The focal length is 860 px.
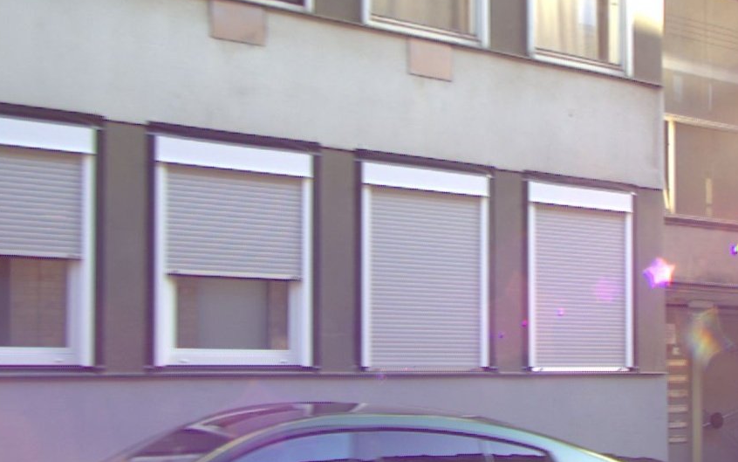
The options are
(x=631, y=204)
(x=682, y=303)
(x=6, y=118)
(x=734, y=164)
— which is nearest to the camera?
(x=6, y=118)

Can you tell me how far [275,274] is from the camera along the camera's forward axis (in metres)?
6.68

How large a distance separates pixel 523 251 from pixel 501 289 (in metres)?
0.42

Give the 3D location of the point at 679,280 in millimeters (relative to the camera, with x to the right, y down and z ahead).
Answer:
(3084, 463, 8336)

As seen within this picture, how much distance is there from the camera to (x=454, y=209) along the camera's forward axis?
7.35 meters

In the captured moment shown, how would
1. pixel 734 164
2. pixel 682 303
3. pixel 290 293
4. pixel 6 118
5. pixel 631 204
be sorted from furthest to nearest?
pixel 734 164 > pixel 682 303 > pixel 631 204 > pixel 290 293 > pixel 6 118

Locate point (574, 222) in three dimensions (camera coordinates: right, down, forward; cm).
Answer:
(189, -7, 785)

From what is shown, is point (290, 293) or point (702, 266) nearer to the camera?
point (290, 293)

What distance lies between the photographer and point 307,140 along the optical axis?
687 cm

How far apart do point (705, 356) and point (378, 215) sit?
4.67 meters

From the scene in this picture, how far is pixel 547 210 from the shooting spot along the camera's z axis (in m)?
7.73

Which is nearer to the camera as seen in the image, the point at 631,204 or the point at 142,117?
the point at 142,117

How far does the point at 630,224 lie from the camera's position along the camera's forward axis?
811 cm

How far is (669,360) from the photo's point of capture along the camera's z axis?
9.17 metres

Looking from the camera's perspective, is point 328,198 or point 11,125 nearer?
point 11,125

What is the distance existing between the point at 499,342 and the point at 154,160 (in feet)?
10.4

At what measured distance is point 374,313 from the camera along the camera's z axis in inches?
273

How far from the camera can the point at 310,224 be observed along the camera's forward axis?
6759 millimetres

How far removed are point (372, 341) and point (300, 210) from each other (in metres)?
1.15

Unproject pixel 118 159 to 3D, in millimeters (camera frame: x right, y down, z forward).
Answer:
(-1738, -461, 6269)

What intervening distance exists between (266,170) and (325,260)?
79 cm

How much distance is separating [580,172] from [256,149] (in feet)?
10.00

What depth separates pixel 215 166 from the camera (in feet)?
21.5
